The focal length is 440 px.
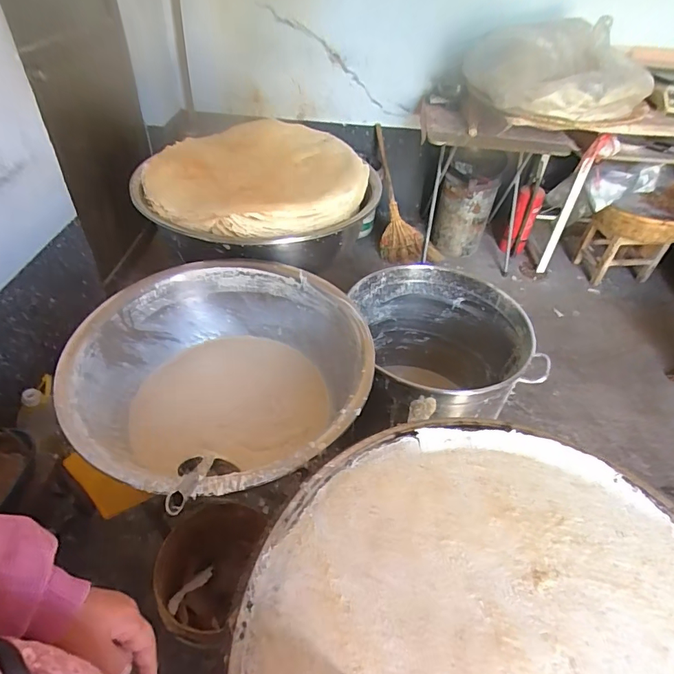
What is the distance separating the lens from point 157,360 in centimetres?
101.8

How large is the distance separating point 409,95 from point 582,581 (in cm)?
268.5

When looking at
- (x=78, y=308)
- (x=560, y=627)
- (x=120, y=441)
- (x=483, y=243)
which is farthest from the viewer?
(x=483, y=243)

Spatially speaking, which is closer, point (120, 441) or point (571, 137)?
point (120, 441)

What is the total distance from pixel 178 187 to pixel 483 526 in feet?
3.579

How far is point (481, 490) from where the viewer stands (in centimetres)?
60.6

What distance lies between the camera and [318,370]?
100.9 cm

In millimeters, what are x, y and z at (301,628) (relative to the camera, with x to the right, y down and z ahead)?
(-38, 316, 478)

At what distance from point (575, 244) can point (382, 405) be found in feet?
6.130

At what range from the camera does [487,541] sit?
55.1 cm

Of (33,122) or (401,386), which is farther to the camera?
(33,122)

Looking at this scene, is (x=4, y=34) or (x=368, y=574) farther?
(x=4, y=34)

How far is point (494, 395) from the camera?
42.21 inches

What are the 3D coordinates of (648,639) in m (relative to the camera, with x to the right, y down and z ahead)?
(0.340, 0.331, 0.483)

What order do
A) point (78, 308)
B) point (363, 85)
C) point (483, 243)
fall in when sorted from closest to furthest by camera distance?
1. point (78, 308)
2. point (363, 85)
3. point (483, 243)

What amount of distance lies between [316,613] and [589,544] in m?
0.354

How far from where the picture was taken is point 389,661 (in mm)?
456

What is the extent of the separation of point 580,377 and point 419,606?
1.576 m

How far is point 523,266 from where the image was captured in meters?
2.390

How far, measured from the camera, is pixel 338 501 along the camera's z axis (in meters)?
0.590

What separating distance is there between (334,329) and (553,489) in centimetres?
52.1

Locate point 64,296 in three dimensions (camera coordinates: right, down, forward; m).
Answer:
(-0.897, -0.133, 1.456)

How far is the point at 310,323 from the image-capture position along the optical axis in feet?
3.358
